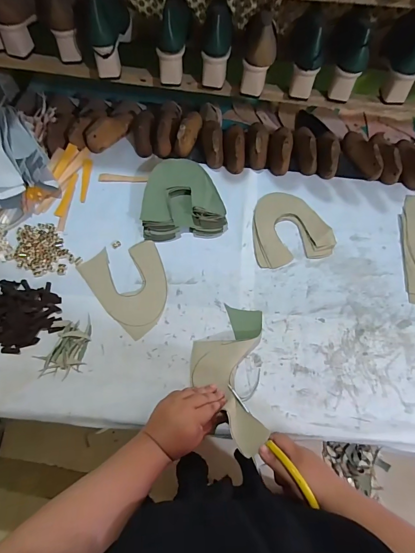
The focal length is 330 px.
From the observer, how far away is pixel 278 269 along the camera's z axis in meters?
0.68

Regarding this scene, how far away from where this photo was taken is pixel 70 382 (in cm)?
56.5

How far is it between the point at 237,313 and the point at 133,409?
0.824 feet

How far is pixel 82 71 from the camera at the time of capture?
2.544ft

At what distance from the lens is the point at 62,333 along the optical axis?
0.60 metres

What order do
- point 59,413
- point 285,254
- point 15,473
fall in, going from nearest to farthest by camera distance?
point 59,413 → point 285,254 → point 15,473

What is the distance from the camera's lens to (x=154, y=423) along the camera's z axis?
494 mm

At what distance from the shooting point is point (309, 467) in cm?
44.4

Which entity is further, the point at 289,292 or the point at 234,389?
the point at 289,292

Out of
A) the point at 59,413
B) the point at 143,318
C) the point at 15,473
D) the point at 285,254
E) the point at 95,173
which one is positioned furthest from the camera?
the point at 15,473

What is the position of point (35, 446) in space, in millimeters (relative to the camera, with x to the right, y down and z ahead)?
(-718, 711, 1344)

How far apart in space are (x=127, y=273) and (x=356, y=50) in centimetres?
62.3

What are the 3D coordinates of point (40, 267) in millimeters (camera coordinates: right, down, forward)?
(-338, -17, 661)

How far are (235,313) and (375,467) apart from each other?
1.06 meters

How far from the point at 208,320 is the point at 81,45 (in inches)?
25.62

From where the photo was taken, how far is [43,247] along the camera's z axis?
2.221ft

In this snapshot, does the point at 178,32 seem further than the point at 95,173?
No

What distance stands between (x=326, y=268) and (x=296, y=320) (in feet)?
0.44

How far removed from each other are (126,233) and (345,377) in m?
0.51

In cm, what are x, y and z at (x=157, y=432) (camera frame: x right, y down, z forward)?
(-7.5, 23.3, 48.1)

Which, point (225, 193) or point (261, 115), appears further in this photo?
point (261, 115)

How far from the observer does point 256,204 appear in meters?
0.73

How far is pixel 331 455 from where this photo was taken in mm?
1208
